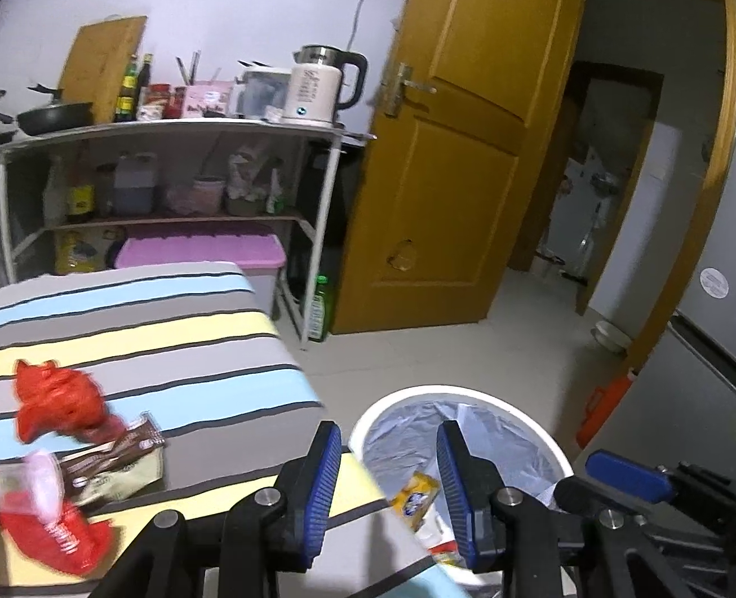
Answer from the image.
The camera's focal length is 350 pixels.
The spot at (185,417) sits 0.227 m from the camera.
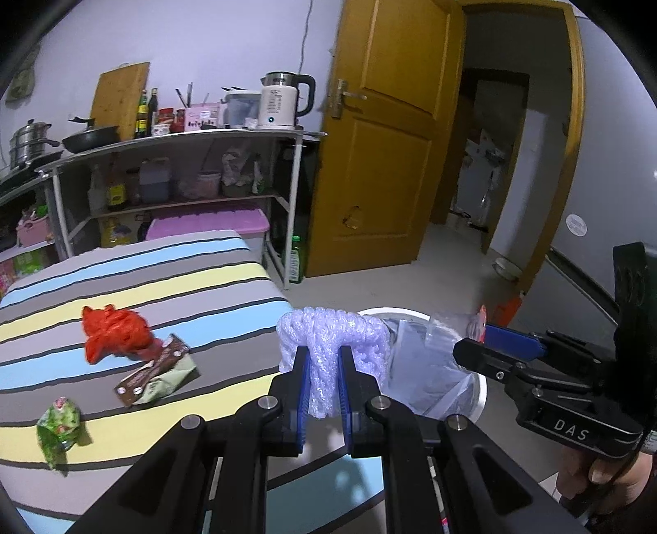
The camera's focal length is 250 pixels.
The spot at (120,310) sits 0.197 m from the camera.
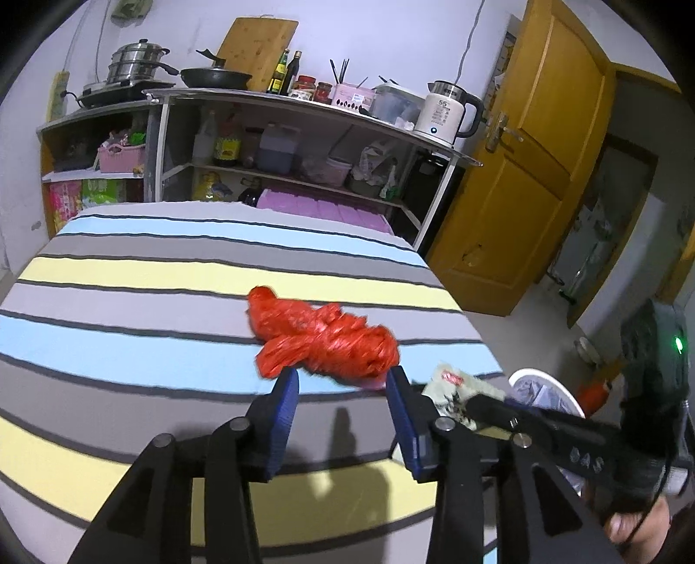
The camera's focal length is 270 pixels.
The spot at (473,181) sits 0.902 m from the camera.
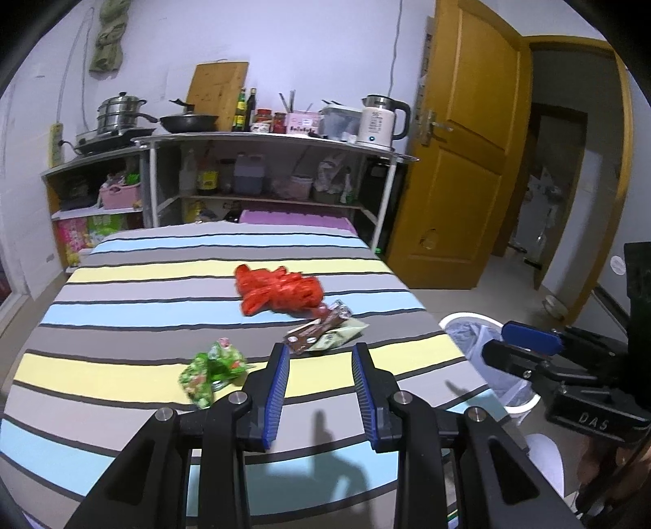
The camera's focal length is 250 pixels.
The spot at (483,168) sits 1.065 m from the camera.
